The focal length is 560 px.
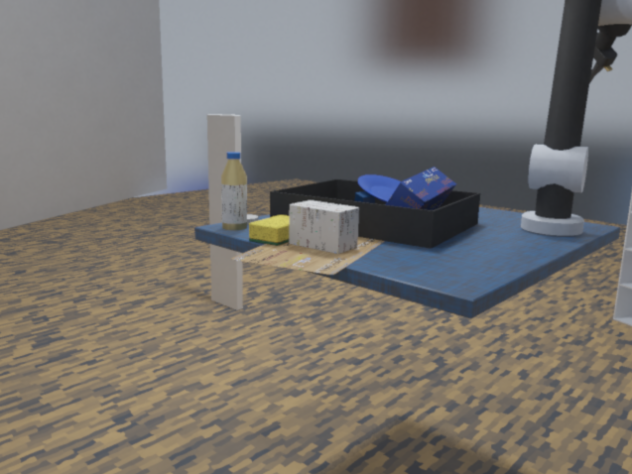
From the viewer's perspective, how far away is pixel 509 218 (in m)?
1.424

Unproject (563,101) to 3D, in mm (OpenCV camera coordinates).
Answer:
(541, -297, 1226)

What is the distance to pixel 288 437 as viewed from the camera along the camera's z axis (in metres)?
1.680

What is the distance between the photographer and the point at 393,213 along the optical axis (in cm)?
113.5

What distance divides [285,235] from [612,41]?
0.935 metres

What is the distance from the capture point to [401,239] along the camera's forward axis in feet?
3.726

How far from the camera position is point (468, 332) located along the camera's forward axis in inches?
98.27

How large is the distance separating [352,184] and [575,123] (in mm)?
562

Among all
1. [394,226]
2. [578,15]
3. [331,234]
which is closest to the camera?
[331,234]

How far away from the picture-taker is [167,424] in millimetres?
1735

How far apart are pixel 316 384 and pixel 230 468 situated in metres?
0.539

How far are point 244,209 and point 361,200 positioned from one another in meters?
0.269

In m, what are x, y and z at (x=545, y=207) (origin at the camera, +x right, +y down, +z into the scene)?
(0.513, -0.066, 1.252)

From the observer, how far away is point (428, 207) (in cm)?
122.6

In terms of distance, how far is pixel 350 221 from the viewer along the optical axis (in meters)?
1.065

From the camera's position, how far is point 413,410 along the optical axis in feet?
6.062

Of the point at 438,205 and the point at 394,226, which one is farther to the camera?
the point at 438,205

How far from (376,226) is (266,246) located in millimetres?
235

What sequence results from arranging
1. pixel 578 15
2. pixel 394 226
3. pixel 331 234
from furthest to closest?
pixel 578 15 > pixel 394 226 > pixel 331 234

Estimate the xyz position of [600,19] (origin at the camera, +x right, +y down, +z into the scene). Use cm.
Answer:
(65.1, -49.8, 128.0)

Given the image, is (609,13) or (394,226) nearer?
(394,226)

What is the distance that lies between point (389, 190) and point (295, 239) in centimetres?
35.9

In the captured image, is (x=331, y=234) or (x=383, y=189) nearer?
(x=331, y=234)
